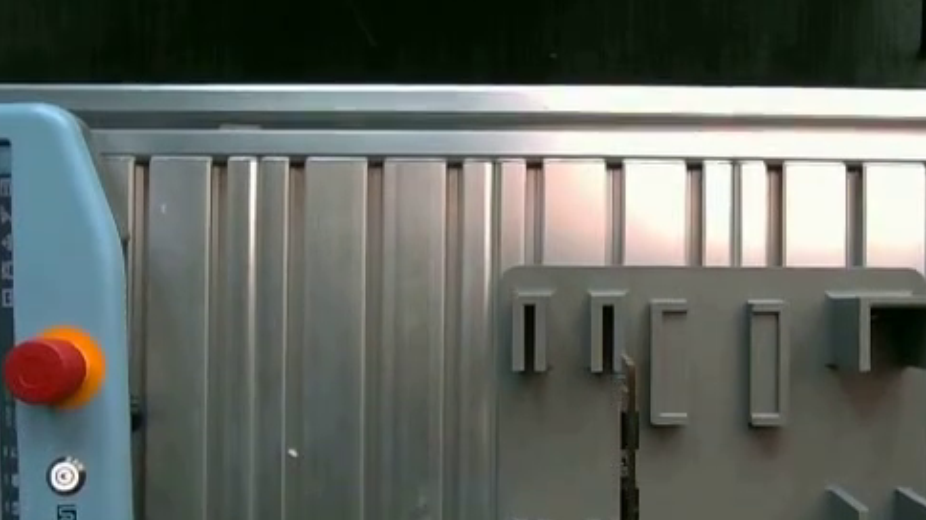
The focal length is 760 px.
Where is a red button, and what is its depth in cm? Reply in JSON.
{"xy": [46, 368], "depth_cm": 32.4}
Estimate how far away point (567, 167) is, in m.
0.373
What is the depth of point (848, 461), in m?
0.365
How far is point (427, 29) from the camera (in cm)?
119.7
